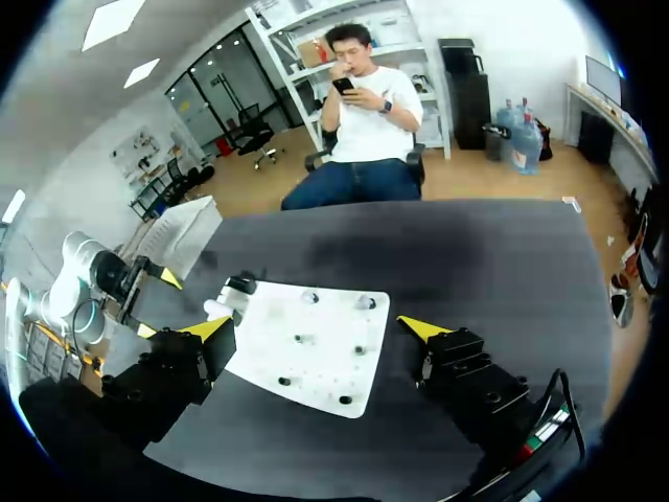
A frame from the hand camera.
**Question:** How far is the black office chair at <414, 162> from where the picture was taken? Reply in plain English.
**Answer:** The black office chair at <414, 162> sits about 786 mm away.

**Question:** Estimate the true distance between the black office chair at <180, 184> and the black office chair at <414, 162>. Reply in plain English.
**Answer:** approx 3569 mm

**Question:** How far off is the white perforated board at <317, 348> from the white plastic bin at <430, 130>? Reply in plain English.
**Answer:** Just about 2082 mm.

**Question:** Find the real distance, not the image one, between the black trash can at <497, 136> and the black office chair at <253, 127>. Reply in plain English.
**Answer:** That's roughly 2867 mm.

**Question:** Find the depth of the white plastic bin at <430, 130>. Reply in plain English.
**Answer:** It's about 1661 mm away.

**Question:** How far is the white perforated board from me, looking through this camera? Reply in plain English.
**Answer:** Maybe 255 mm.

